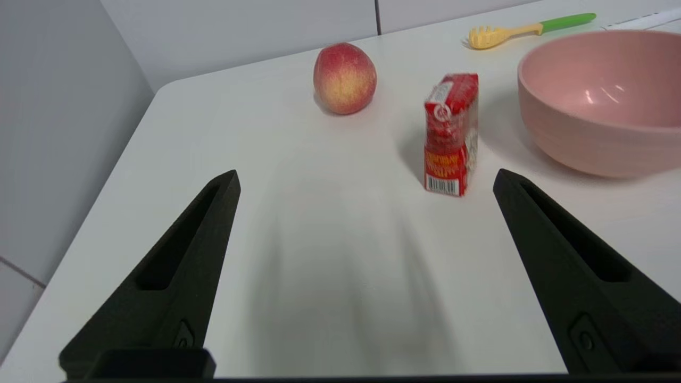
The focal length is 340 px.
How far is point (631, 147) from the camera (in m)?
0.22
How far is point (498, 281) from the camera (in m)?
0.23
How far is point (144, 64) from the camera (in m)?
0.55
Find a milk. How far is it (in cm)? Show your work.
Pixel: (450, 134)
Edges: (449, 195), (451, 73)
Apparent size = sqrt((451 - 449)^2 + (195 - 73)^2) = 122 px
Physical size: about 9.6 cm
Depth = focal length * physical size / apparent size = 340 * 9.6 / 122 = 26.8 cm
